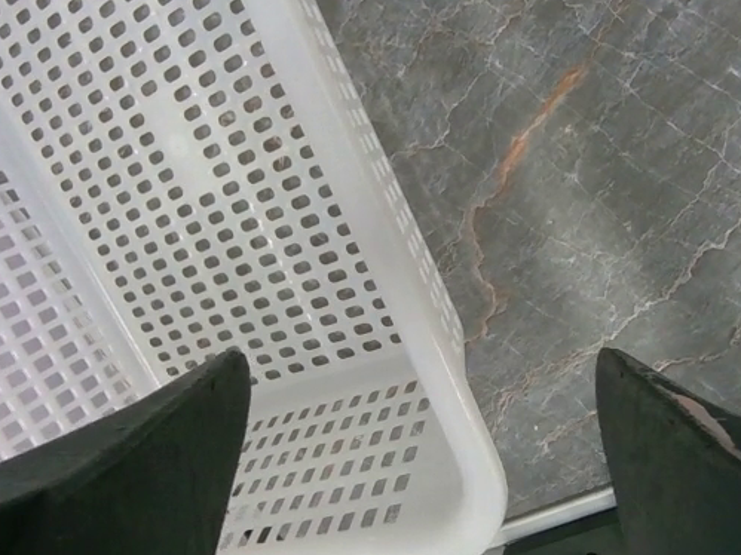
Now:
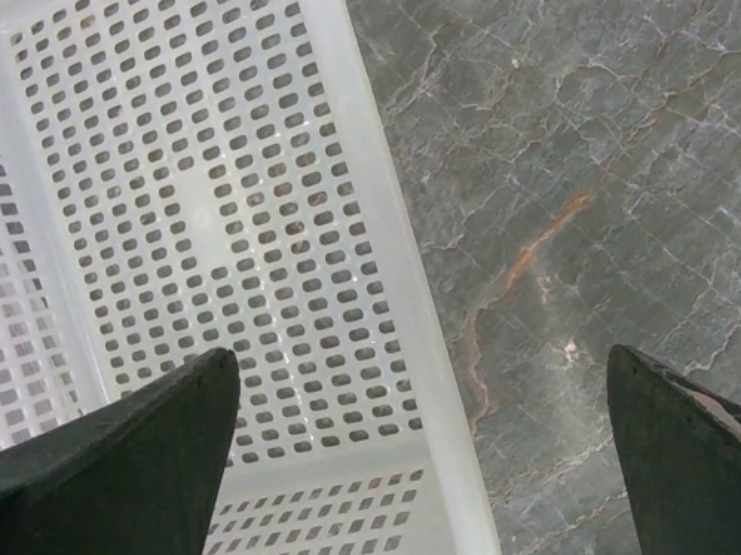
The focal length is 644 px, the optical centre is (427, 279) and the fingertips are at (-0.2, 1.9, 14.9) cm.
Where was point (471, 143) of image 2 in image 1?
[444, 26]
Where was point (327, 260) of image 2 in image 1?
[311, 174]
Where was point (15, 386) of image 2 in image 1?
[37, 334]
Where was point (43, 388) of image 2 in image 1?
[65, 331]
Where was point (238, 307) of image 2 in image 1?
[232, 232]
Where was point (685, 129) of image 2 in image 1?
out of view
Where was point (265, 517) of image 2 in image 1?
[292, 432]
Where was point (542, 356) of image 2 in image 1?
[546, 250]
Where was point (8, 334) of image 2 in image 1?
[17, 286]
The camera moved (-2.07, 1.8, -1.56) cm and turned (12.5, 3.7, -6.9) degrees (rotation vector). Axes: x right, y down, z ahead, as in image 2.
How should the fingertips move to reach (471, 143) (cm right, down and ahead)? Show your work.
In image 1: (444, 26)
Lens distortion: small
Corrected for the turn = (444, 26) rotated by (-12.5, -3.7, 6.9) degrees = (423, 179)
Shift in x = 423 - 471 = -48 px
Pixels from centre = 423 - 427 = -4 px
Depth = (focal length × move right - pixels from centre × move ahead) / shift = (644 × (-2.07) - (-4) × (-1.56)) / (-48) = (-1333.08 - 6.24) / (-48) = -1339.32 / (-48) = 27.9 cm
Right of the camera = (x - centre x) × depth / focal length = (471 - 427) × 27.9 / 644 = 1.9 cm
Down from the camera = (y - centre y) × depth / focal length = (143 - 279) × 27.9 / 644 = -5.9 cm
Offset = (right, down, depth) - fingertips = (1.9, -5.9, 27.9) - (-0.2, 1.9, 14.9) = (2.1, -7.8, 13.0) cm
Between the fingers? no
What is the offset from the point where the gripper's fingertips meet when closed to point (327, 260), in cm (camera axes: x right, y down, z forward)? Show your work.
In image 1: (311, 174)
Lens distortion: small
Corrected for the turn = (311, 174) rotated by (-12.5, -3.7, 6.9) degrees = (274, 299)
Shift in x = 274 - 327 = -53 px
Pixels from centre = 274 - 427 = -153 px
Depth = (focal length × move right - pixels from centre × move ahead) / shift = (644 × (-2.07) - (-153) × (-1.56)) / (-53) = (-1333.08 - 238.68) / (-53) = -1571.76 / (-53) = 29.7 cm
Right of the camera = (x - centre x) × depth / focal length = (327 - 427) × 29.7 / 644 = -4.6 cm
Down from the camera = (y - centre y) × depth / focal length = (260 - 279) × 29.7 / 644 = -0.9 cm
Offset = (right, down, depth) - fingertips = (-4.6, -0.9, 29.7) - (-0.2, 1.9, 14.9) = (-4.4, -2.8, 14.8) cm
Between the fingers? no
